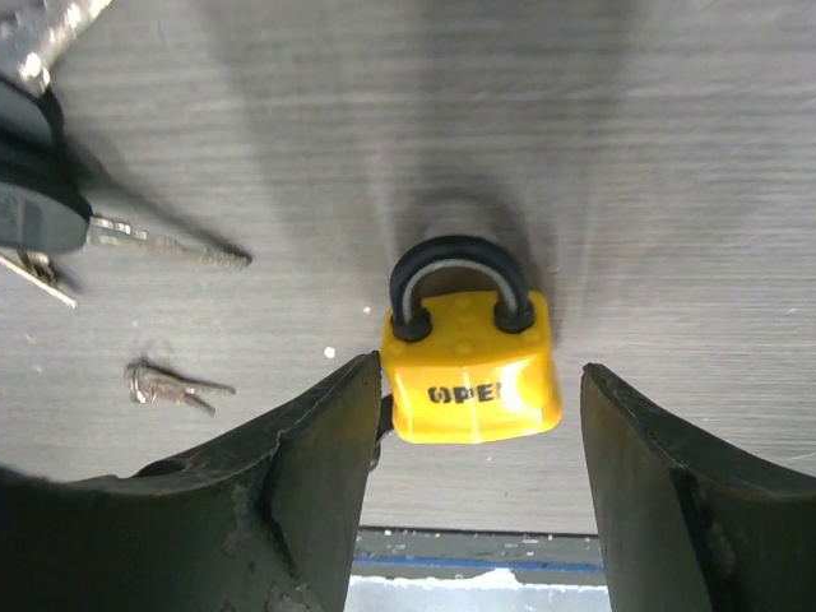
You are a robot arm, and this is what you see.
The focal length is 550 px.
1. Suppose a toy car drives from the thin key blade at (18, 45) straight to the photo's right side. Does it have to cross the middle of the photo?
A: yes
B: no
A
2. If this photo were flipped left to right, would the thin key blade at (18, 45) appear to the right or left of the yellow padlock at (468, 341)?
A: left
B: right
B
